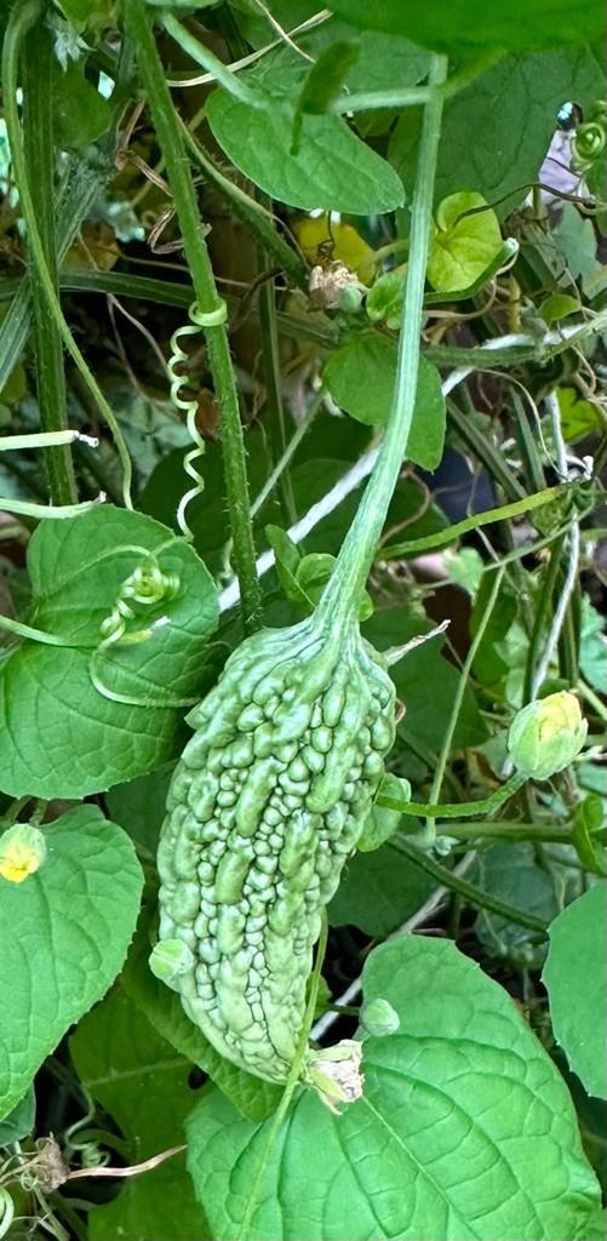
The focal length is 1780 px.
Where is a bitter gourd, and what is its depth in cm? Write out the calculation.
Position in the image: (286, 772)
Endpoints: (218, 1047), (442, 72)
Size in pixels = √((442 − 218)² + (1047 − 72)²) = 1000 px
Physical size ≈ 21.6 cm
Distance from the camera = focal length × physical size / size in pixels = 1780 × 21.6 / 1000 = 38.4 cm
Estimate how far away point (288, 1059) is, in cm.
41.8
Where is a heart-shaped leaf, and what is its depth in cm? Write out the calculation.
Position in the image: (314, 160)
Endpoints: (207, 115), (401, 202)
Size in pixels = √((401 − 207)² + (202 − 115)²) = 213 px
Physical size ≈ 4.6 cm
Distance from the camera = focal length × physical size / size in pixels = 1780 × 4.6 / 213 = 38.4 cm
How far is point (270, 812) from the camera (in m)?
0.380
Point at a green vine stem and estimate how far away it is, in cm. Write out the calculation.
Position in the image: (406, 383)
Endpoints: (337, 632), (446, 61)
Size in pixels = √((446 − 337)² + (632 − 61)²) = 581 px
Physical size ≈ 12.0 cm
Distance from the camera = focal length × physical size / size in pixels = 1780 × 12.0 / 581 = 36.8 cm
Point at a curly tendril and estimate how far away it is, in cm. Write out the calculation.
Position in the image: (192, 404)
Endpoints: (187, 537), (194, 302)
Size in pixels = √((194 − 187)² + (537 − 302)²) = 235 px
Physical size ≈ 5.8 cm
Distance from the camera = focal length × physical size / size in pixels = 1780 × 5.8 / 235 = 43.9 cm
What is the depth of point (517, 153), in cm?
45.0
